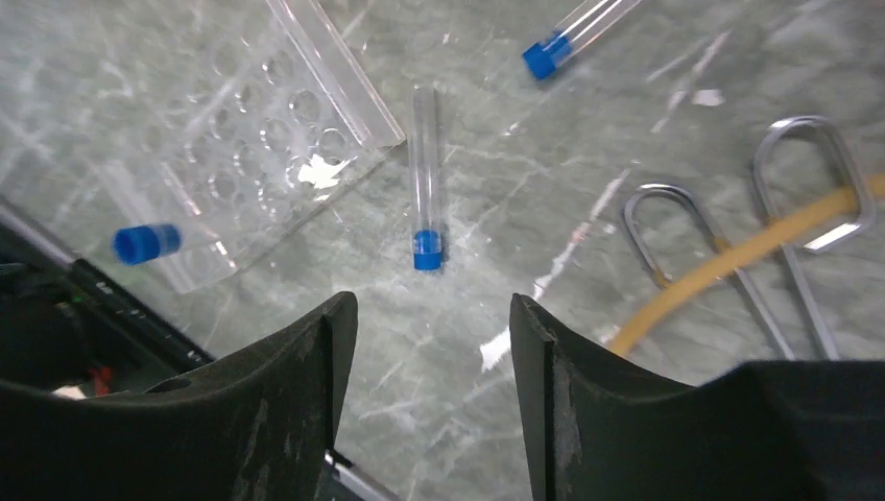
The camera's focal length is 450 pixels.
If x runs from the photo's left edge rightward, is the blue-capped vial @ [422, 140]'s x minus the blue cap @ [145, 242]'s x positive?
(A) no
(B) yes
B
Quick one: tapping the blue cap @ [145, 242] to move it nearer the blue-capped vial. right or left side, as seen in the image?
(A) right
(B) left
B
With y growing downward, would a filter keeping objects whose y is greater than the y of the blue cap @ [145, 242] keep the blue-capped vial?
(A) yes
(B) no
B
